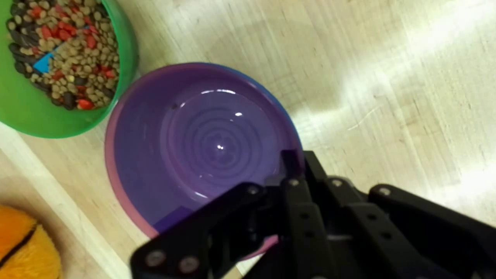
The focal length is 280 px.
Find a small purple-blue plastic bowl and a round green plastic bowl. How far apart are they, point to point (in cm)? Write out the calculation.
Small purple-blue plastic bowl: at (209, 135), depth ≈ 19.3 cm
Round green plastic bowl: at (46, 120), depth ≈ 21.2 cm
Offset in the image plane ≈ 12.4 cm
Depth offset = 21.2 - 19.3 = 1.9 cm
Straight-line distance = sqrt(offset in the image plane^2 + depth offset^2) = sqrt(12.4^2 + 1.9^2) = 12.5 cm
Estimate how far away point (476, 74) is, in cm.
20.0
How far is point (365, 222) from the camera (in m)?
0.093
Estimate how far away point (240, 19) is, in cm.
20.5
